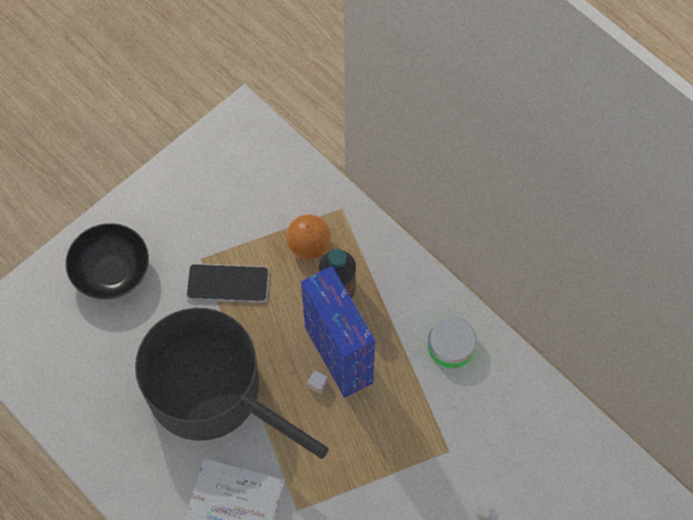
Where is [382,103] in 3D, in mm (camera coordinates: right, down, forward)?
(76, -333, 2820)

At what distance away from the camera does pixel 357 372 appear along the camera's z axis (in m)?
2.19

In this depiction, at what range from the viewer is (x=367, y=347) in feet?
6.91

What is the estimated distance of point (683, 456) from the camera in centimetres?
286.1

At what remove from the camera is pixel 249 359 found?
2.30m

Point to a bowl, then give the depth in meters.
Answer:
[106,261], 2.378 meters

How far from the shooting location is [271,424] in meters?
2.13

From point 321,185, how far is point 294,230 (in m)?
0.15

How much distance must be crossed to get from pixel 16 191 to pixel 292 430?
142.7 cm

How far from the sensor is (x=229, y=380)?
2283 millimetres

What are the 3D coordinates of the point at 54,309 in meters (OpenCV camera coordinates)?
(-0.517, 0.088, 2.344)

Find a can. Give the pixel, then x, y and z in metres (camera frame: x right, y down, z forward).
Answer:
(451, 342), at (0.181, 0.142, 2.279)

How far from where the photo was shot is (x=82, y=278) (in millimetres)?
2353

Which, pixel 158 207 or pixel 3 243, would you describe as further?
pixel 3 243

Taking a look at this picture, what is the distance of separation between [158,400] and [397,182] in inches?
39.29

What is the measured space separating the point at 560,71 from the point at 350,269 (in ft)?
1.58

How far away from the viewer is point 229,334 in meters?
2.29

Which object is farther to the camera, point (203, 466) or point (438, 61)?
point (438, 61)

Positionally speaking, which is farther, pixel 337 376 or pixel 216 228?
pixel 216 228
